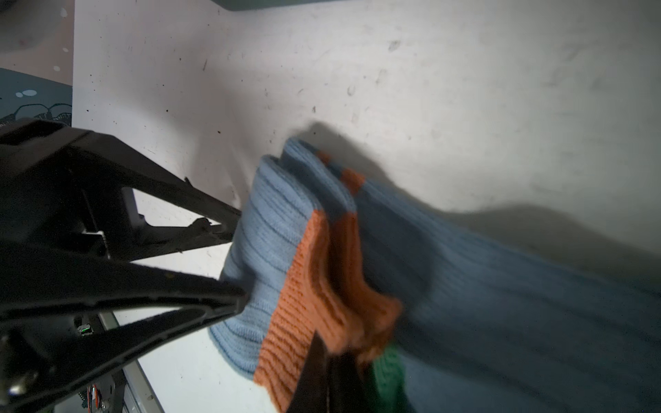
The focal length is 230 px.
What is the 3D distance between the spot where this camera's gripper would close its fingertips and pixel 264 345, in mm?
30

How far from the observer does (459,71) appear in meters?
0.072

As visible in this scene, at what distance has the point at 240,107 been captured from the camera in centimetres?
13.6

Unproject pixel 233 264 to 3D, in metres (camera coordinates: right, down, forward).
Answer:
(-0.047, 0.028, 0.114)

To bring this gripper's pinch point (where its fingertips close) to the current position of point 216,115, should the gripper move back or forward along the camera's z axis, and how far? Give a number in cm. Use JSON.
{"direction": "forward", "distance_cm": 5.6}

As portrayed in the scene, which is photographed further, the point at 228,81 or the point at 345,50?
the point at 228,81

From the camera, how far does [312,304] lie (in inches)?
3.03

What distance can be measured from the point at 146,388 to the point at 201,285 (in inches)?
10.41

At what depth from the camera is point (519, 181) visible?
0.215 feet

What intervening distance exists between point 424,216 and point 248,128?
105 millimetres

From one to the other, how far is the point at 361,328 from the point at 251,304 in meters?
0.059

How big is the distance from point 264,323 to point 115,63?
334 millimetres

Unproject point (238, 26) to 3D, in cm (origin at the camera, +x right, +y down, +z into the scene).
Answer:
(-5.2, -9.6, 13.4)

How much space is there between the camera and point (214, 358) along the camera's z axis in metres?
0.162

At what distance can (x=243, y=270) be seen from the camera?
11.0cm

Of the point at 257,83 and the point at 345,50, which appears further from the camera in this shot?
the point at 257,83

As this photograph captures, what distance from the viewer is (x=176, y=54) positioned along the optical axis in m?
0.180

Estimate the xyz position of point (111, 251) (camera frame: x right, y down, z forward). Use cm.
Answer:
(-11.9, 2.5, 12.6)

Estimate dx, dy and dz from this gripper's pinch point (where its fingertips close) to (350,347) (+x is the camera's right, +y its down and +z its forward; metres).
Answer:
(0.008, -0.008, -0.022)

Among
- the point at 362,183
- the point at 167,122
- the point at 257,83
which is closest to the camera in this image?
the point at 362,183

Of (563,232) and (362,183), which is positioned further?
(362,183)

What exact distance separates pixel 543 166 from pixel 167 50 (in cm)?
25.2

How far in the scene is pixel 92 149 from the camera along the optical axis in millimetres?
101

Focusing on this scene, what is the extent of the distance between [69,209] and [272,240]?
0.308ft

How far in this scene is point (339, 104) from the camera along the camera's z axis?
0.097 m

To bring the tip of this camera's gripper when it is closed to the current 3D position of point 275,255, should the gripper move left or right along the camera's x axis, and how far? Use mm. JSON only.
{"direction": "left", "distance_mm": 22}

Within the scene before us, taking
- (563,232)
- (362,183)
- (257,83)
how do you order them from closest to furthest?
(563,232) → (362,183) → (257,83)
